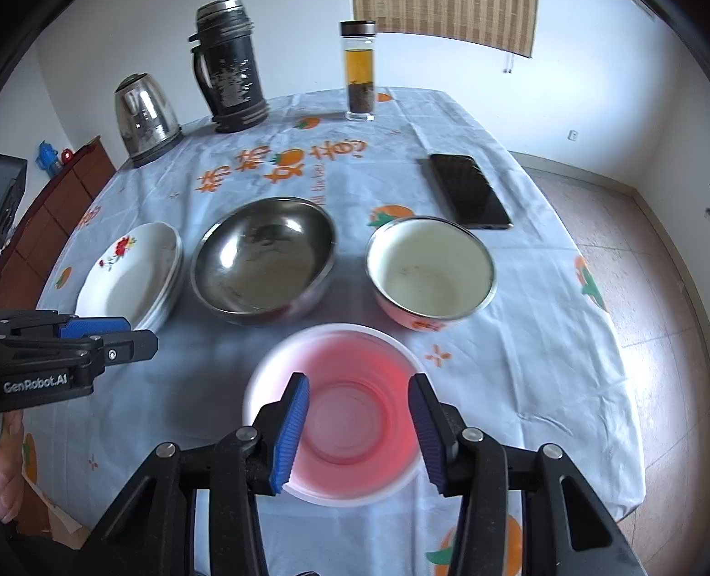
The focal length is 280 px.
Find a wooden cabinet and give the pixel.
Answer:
[57, 208]

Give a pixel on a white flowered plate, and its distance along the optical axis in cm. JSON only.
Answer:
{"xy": [130, 272], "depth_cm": 27.6}

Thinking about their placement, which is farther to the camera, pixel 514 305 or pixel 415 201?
pixel 415 201

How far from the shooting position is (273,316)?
195mm

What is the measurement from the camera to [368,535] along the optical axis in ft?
0.476

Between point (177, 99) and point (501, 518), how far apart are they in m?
2.322

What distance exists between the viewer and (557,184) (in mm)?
1814

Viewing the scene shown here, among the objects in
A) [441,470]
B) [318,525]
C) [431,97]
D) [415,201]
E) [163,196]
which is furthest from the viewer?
[431,97]

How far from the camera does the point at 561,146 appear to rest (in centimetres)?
167.8

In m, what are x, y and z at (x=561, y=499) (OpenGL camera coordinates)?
(0.052, -0.052, -0.040)

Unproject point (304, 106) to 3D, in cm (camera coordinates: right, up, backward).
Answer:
(-12.2, 44.6, -57.4)

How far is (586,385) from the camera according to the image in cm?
19.3

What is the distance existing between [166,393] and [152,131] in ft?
2.161

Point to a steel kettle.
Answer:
(146, 120)

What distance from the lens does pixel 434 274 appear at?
27.2cm

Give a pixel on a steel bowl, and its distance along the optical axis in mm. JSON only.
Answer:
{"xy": [263, 259], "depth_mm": 259}

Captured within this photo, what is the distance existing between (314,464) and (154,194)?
1.720ft

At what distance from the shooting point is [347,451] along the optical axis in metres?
0.184

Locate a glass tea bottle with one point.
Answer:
(359, 72)

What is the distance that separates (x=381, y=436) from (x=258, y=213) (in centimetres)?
22.8

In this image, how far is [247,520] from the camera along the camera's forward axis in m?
0.042

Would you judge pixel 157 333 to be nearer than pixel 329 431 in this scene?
No

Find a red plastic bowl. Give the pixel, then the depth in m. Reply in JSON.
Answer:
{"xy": [349, 432], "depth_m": 0.192}
